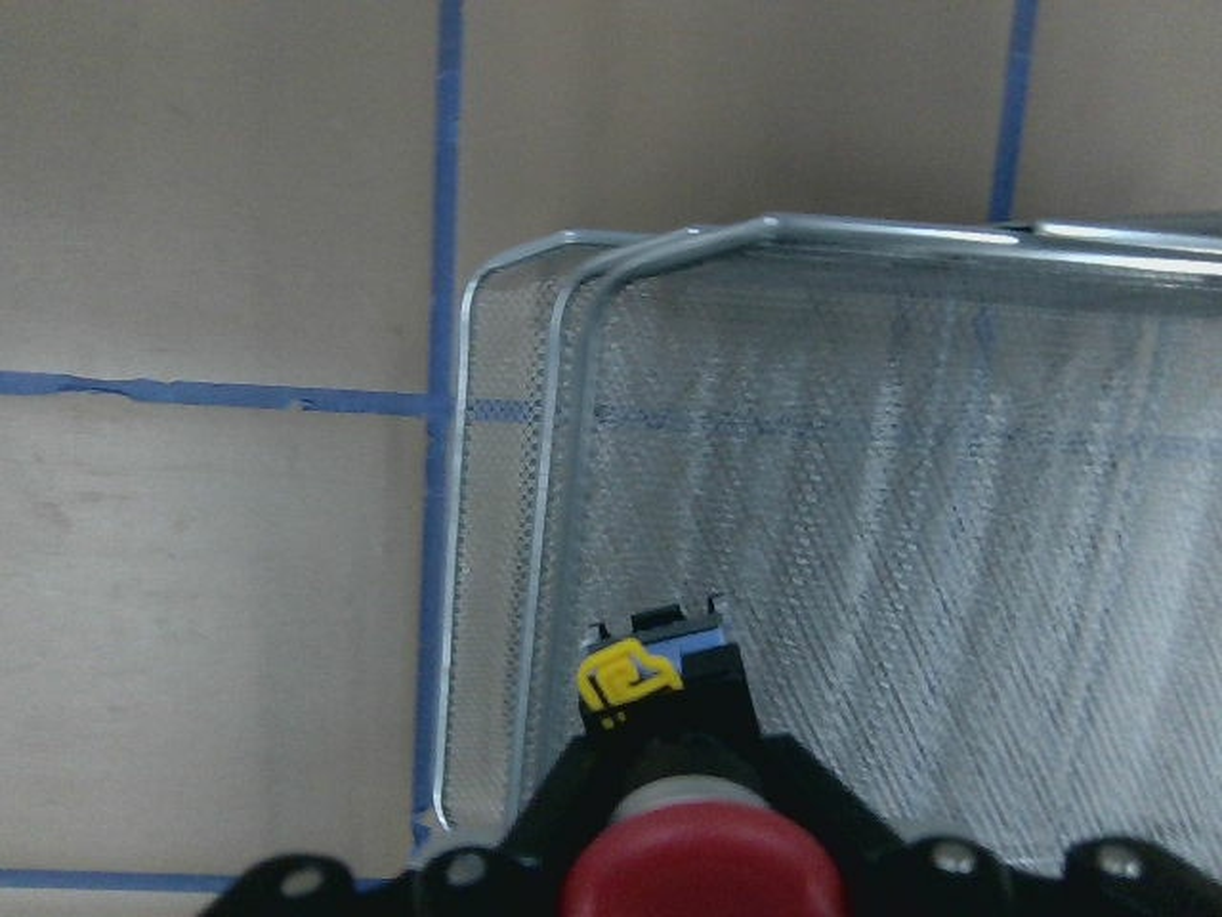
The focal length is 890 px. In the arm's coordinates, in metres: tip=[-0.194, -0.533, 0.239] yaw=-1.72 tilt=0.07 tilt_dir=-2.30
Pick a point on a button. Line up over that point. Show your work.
Button: pixel (697, 866)
Going straight down, the gripper lands at: (680, 778)
Offset right in the image ≈ -0.002 m
Offset up in the image ≈ 0.009 m (measured parallel to the ground, though from here the point appears below the landing spot)
Image right, in the arm's axes = (cos(yaw), sin(yaw)) = (cos(-1.72), sin(-1.72)) = (-0.149, -0.989)
Image up, in the arm's axes = (-sin(yaw), cos(yaw)) = (0.989, -0.149)
Move = offset right × image right + offset up × image up = -0.002 × (-0.149, -0.989) + 0.009 × (0.989, -0.149) = (0.009, 0.001) m
New position = tip + move = (-0.194, -0.533) + (0.009, 0.001) = (-0.185, -0.532) m
Length of the move = √(0.009² + 0.001²) = 0.009 m
Already lined up (within 0.02 m)? 0.009 < 0.02, so yes
